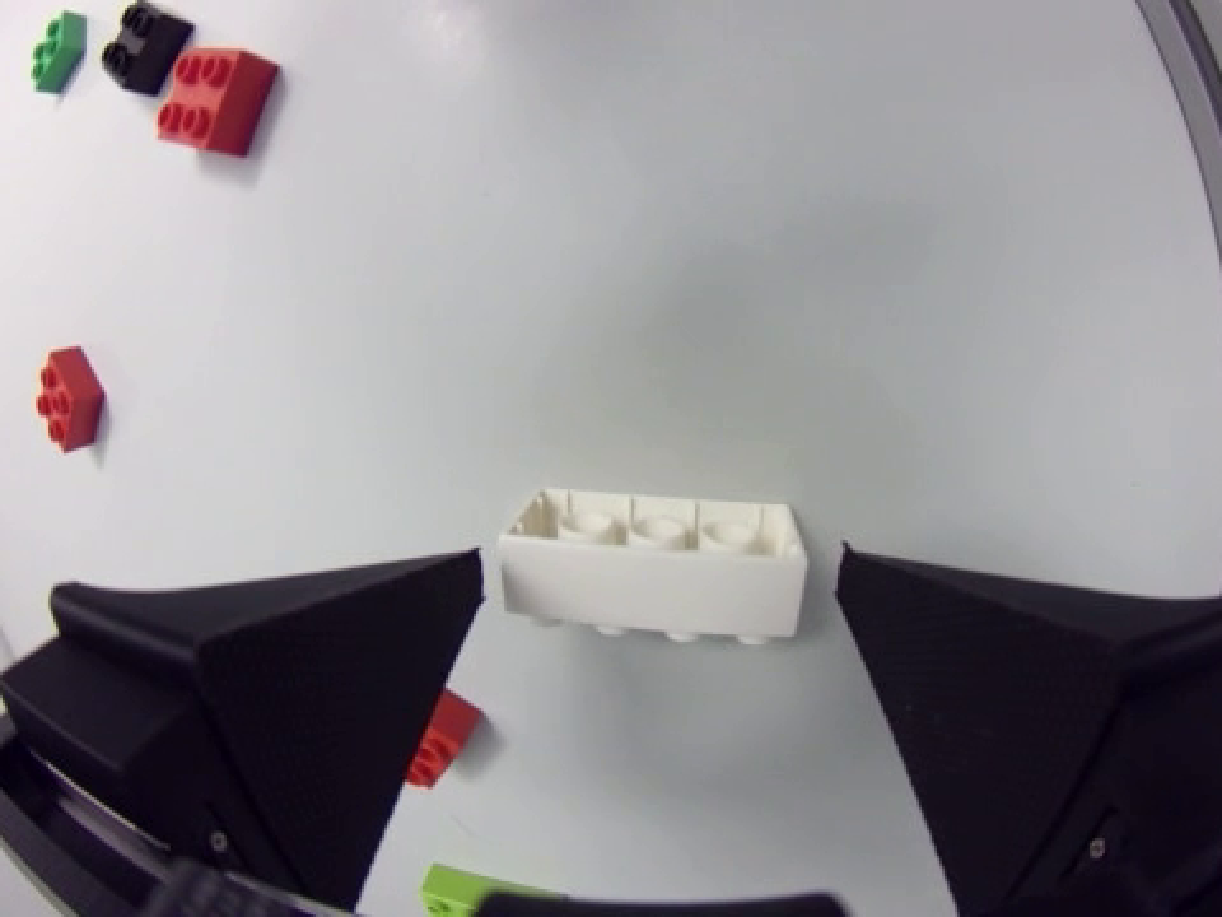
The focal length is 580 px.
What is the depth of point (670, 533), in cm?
11.0
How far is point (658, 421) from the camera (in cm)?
13.8
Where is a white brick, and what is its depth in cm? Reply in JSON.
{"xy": [650, 561], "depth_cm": 10.2}
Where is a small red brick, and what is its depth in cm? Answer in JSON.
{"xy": [449, 734], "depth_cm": 14.7}
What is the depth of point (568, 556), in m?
0.104
